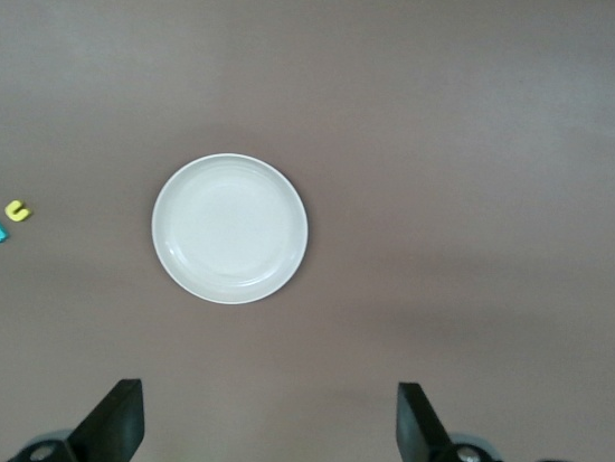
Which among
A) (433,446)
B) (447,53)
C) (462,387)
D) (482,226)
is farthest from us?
(462,387)

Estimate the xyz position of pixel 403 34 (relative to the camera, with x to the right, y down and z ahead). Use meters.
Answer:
(0.118, -0.244, 0.536)

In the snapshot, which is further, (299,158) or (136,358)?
(136,358)

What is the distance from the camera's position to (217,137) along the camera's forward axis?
0.556 m

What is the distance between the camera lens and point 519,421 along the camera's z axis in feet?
2.160

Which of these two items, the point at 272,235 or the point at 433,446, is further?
the point at 272,235

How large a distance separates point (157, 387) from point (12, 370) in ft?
0.688

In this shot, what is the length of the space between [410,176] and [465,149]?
0.079 m

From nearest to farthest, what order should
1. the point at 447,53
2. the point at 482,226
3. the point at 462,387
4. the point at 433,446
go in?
the point at 433,446
the point at 447,53
the point at 482,226
the point at 462,387

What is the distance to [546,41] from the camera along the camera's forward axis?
54.4 centimetres

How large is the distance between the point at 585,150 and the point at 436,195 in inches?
8.06

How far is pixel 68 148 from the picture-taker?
55.3 centimetres

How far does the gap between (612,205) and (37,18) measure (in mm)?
781

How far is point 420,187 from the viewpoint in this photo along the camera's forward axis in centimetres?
57.8

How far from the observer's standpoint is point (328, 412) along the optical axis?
64.6 centimetres

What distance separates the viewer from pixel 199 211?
573mm

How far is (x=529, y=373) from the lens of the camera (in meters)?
0.642

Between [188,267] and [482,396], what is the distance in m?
0.473

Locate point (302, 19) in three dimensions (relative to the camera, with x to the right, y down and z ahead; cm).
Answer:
(-0.6, -25.9, 52.9)

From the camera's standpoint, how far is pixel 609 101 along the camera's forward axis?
0.561 metres

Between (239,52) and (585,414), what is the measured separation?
2.383 ft

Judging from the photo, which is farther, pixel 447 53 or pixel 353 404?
pixel 353 404

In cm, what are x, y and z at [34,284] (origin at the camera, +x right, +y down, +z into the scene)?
(-38.0, 7.5, 59.1)
